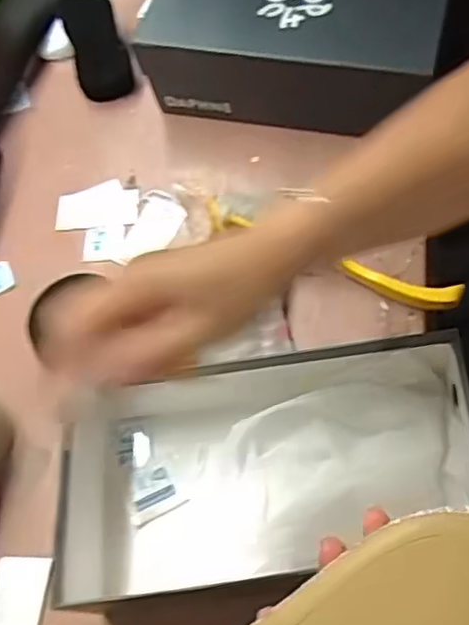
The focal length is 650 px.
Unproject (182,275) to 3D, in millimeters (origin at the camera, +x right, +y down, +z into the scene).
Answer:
(-24, -18, 324)

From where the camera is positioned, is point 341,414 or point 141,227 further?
point 141,227

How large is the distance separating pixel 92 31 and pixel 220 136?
0.200 metres

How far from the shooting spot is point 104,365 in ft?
1.034

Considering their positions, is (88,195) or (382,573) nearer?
(382,573)

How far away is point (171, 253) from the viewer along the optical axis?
0.343 metres

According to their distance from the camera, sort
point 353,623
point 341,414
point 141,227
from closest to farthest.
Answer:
point 353,623 → point 341,414 → point 141,227

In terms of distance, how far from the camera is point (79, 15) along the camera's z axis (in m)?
0.756

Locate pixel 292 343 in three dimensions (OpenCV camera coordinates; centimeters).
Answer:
(5.4, 2.8, 57.2)

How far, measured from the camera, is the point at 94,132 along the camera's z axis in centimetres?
72.1

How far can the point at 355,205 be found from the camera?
35.5 cm

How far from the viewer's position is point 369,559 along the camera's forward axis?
301mm

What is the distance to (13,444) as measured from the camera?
0.578m

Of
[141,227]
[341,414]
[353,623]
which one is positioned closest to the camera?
[353,623]

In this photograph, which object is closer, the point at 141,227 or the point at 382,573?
the point at 382,573

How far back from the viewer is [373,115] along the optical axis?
622 mm

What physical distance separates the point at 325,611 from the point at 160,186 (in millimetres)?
483

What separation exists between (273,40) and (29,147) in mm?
283

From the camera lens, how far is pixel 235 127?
0.696m

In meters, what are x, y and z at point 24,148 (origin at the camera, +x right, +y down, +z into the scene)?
(-0.217, -0.173, 0.721)

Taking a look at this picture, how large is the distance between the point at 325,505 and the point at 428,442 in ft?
0.317

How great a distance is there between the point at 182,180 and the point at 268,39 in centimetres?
16.4

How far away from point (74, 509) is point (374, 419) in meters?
0.248
